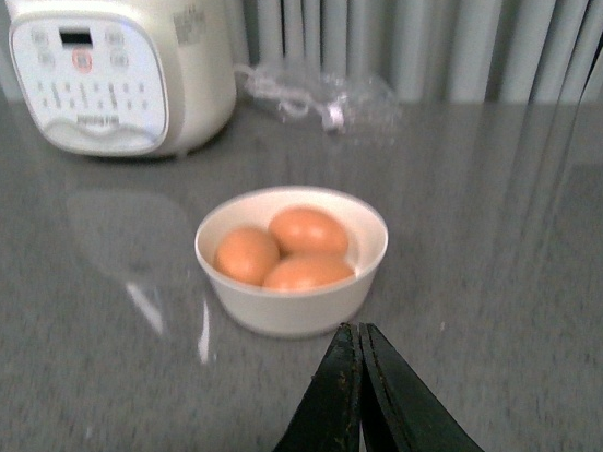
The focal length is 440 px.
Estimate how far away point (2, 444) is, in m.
0.201
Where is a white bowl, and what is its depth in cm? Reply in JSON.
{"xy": [274, 313], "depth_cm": 23.2}
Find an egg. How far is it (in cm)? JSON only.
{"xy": [248, 253], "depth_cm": 25.8}
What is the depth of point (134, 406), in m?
0.217
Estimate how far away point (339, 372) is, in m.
0.080
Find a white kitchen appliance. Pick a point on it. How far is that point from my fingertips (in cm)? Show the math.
Where the fingertips would meet: at (345, 335), depth ≈ 10.0 cm
White kitchen appliance: at (121, 58), depth ≈ 39.0 cm
Forward = object depth - fingertip depth = 39.0 - 10.0 = 29.0 cm
Right of the fingertips ≈ -17.9 cm
Down from the fingertips ≈ -18.5 cm
Straight-line distance = √(forward² + right² + down²) = √(29.0² + (-17.9)² + (-18.5)²) = 38.8 cm
